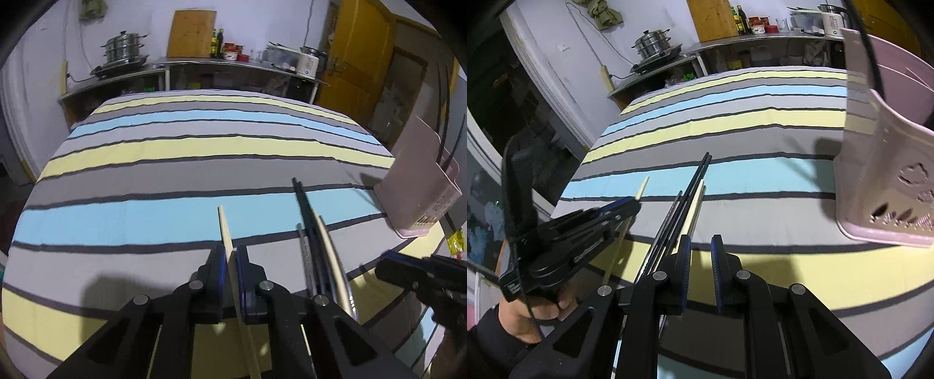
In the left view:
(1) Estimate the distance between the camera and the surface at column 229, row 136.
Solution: 23.2 centimeters.
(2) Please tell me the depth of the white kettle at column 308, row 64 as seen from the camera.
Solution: 84.3 centimeters.
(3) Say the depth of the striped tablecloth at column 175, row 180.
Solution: 16.8 centimeters.
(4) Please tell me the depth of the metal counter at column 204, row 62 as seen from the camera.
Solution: 77.0 centimeters.
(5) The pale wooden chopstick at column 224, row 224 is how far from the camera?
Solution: 14.4 centimeters.
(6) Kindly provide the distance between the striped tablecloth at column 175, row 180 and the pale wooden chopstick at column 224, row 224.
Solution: 6.7 centimeters.
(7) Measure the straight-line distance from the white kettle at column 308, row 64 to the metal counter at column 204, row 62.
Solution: 68.5 centimeters.
